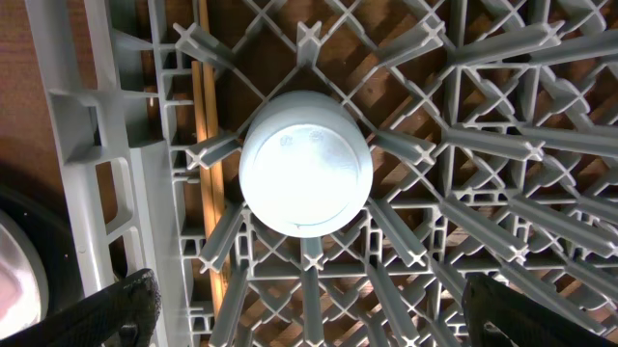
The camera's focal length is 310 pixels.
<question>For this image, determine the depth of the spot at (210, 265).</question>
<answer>6.3 in</answer>
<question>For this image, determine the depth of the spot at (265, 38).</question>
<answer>8.6 in</answer>
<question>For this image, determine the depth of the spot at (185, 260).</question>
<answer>9.5 in</answer>
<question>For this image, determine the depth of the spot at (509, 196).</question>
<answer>9.3 in</answer>
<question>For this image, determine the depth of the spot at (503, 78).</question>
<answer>8.8 in</answer>
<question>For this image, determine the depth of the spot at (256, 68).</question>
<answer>8.8 in</answer>
